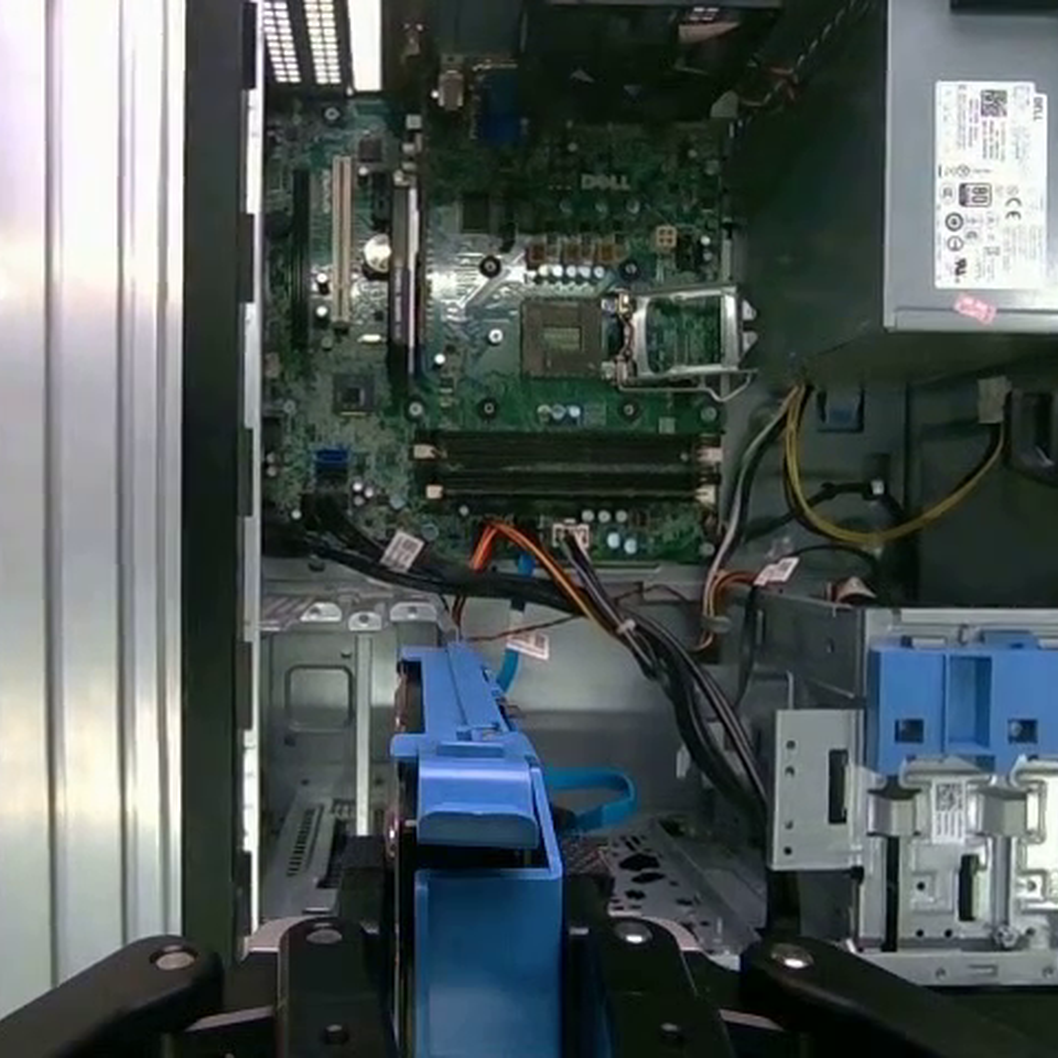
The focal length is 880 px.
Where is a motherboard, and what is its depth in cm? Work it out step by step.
Position in the image: (503, 318)
Endpoints: (491, 514), (508, 122)
Apparent size = √((508 − 491)² + (514 − 122)²) = 392 px
Actual size ≈ 20.7 cm
Depth = focal length × actual size ÷ apparent size = 880 × 20.7 ÷ 392 = 46.5 cm
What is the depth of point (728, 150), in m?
0.469
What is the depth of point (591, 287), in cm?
46.6
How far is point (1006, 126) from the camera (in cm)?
32.7
